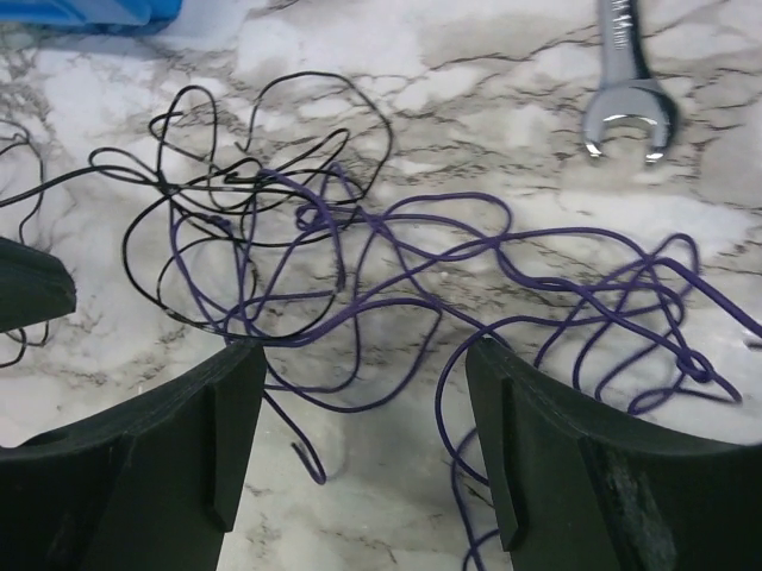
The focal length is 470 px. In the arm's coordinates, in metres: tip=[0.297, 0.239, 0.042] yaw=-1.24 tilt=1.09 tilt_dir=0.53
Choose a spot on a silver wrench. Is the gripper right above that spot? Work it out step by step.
Silver wrench: at (631, 98)
Spot straight below the gripper: (393, 353)
Offset right in the picture: about 0.087 m
Offset up in the picture: about 0.081 m
Picture right, in the arm's axes = (cos(yaw), sin(yaw)) = (cos(-1.24), sin(-1.24)) = (0.325, -0.946)
Picture up, in the arm's axes = (-sin(yaw), cos(yaw)) = (0.946, 0.325)
Move = offset right * picture right + offset up * picture up = 0.087 * (0.325, -0.946) + 0.081 * (0.946, 0.325) = (0.105, -0.056) m
Goal = tip + move = (0.297, 0.239) + (0.105, -0.056) = (0.402, 0.183) m
Length of the move = sqrt(0.105^2 + (-0.056)^2) = 0.119 m
Lined up (within 0.02 m)? 0.119 >= 0.02, so no
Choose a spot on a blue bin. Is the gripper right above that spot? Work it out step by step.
Blue bin: at (131, 18)
Spot straight below the gripper: (393, 353)
Offset right in the picture: about -0.109 m
Offset up in the picture: about 0.148 m
Picture right, in the arm's axes = (cos(yaw), sin(yaw)) = (cos(-1.24), sin(-1.24)) = (0.325, -0.946)
Picture up, in the arm's axes = (-sin(yaw), cos(yaw)) = (0.946, 0.325)
Move = offset right * picture right + offset up * picture up = -0.109 * (0.325, -0.946) + 0.148 * (0.946, 0.325) = (0.105, 0.151) m
Goal = tip + move = (0.297, 0.239) + (0.105, 0.151) = (0.402, 0.390) m
Length of the move = sqrt(0.105^2 + 0.151^2) = 0.184 m
Lined up (within 0.02 m)? 0.184 >= 0.02, so no
